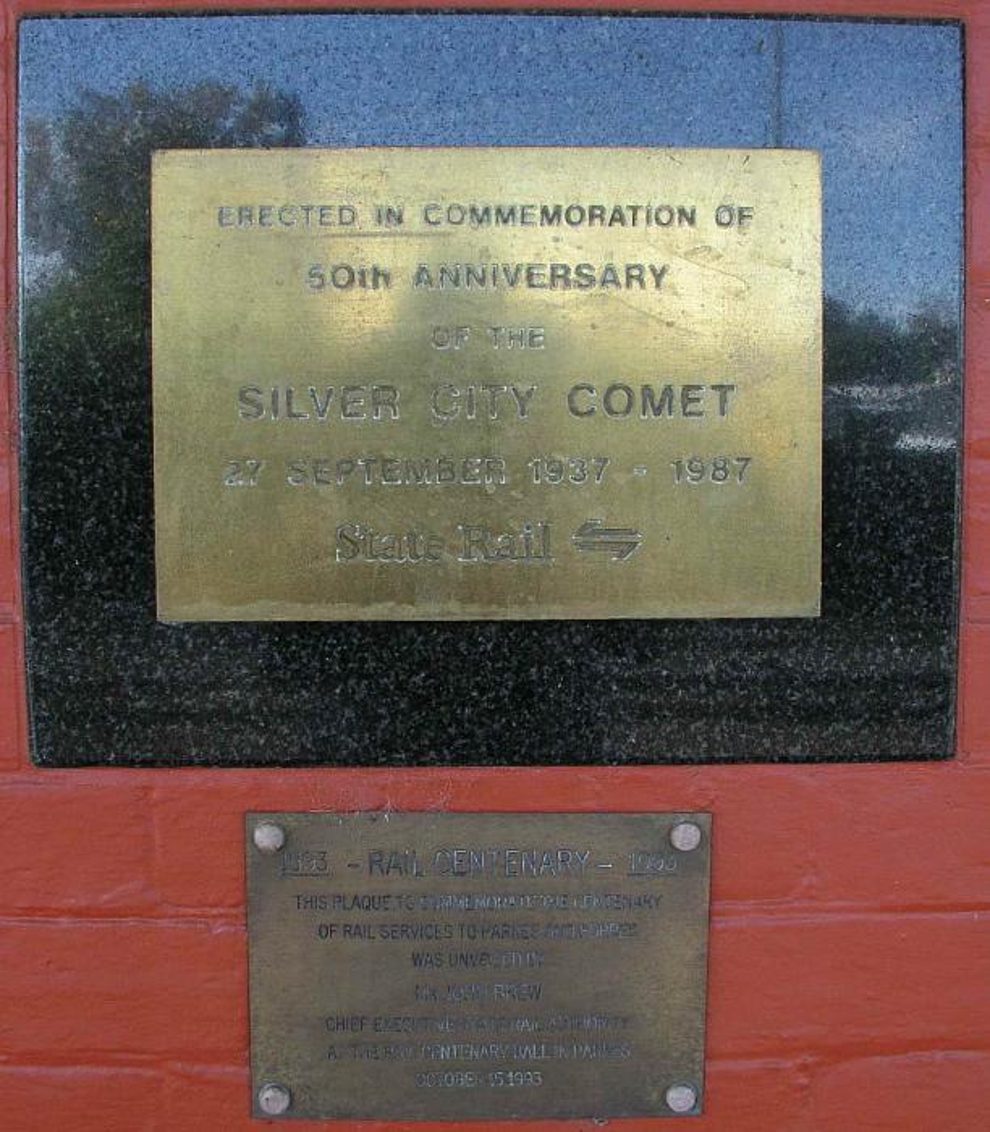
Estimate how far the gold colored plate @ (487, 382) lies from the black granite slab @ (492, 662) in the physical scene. 16.0 cm
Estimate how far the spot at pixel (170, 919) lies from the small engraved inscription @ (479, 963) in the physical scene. 18.2 cm
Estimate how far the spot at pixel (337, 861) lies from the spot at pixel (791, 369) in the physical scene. 38.3 cm
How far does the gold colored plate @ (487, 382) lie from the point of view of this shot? 81.4 cm
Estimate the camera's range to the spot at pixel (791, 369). 81.6 cm
